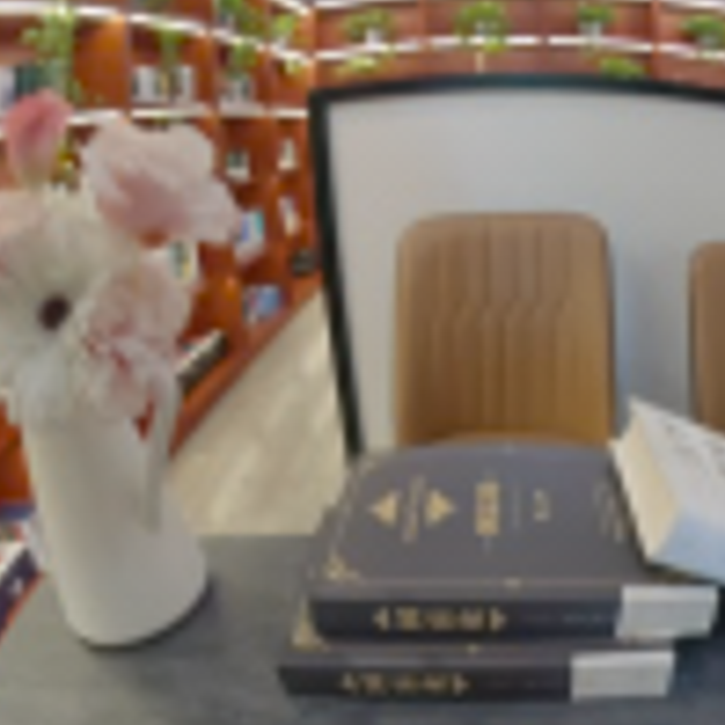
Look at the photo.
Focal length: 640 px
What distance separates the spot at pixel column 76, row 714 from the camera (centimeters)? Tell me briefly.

The camera is 35.8 centimeters from the spot at pixel column 76, row 714.

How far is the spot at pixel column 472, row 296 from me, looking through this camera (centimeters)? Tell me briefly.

Estimated at 119.8 centimeters.

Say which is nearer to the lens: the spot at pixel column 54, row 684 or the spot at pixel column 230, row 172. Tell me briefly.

It's the spot at pixel column 54, row 684.

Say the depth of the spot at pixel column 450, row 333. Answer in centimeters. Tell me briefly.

121.4 centimeters from the camera.

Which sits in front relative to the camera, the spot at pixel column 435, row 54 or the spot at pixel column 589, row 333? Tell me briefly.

It looks like the spot at pixel column 589, row 333 is nearer.

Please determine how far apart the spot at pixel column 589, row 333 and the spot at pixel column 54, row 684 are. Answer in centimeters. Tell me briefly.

~104.4 centimeters

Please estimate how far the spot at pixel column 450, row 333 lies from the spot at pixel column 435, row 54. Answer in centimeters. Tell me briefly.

368.2 centimeters

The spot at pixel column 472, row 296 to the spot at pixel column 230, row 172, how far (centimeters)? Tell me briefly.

I'd say 268.0 centimeters.

